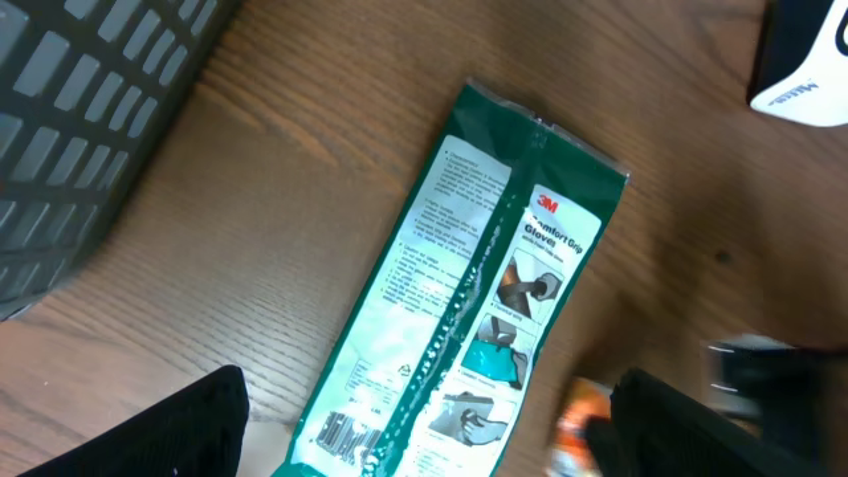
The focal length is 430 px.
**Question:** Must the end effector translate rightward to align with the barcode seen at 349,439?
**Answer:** no

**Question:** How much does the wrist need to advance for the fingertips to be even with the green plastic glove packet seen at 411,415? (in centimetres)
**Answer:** 13.1cm

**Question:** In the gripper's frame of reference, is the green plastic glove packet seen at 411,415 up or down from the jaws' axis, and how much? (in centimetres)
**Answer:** 15.5cm down

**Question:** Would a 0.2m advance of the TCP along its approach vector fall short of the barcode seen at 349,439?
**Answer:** no

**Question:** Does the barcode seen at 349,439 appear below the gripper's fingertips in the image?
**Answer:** yes

